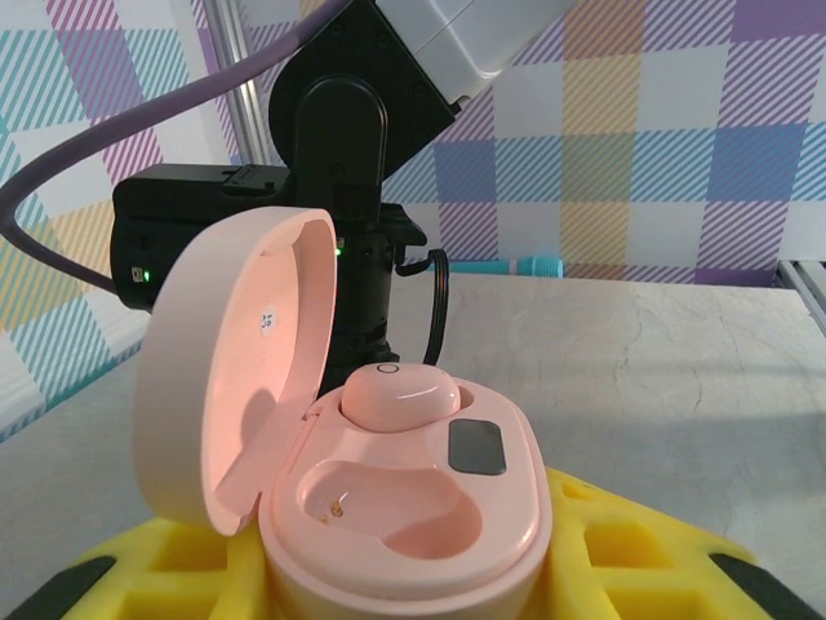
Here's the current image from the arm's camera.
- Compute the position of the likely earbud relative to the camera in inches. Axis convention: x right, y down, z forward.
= (-0.1, 0.6, 3.3)
